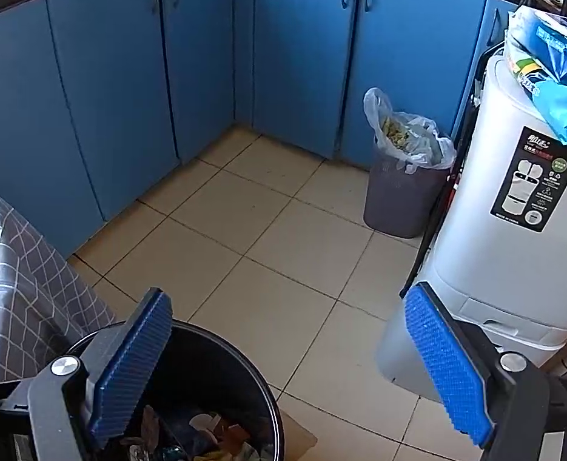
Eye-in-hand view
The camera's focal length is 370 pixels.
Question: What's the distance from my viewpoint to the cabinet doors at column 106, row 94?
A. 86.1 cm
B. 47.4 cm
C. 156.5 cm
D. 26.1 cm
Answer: A. 86.1 cm

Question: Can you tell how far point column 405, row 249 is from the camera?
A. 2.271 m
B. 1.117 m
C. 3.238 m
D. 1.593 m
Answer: B. 1.117 m

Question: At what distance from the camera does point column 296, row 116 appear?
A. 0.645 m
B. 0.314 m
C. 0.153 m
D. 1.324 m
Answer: D. 1.324 m

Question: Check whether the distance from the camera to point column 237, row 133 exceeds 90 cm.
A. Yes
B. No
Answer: A. Yes

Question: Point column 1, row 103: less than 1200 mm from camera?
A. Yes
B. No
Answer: A. Yes

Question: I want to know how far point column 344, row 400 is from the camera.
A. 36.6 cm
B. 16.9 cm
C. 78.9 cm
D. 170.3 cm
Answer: C. 78.9 cm

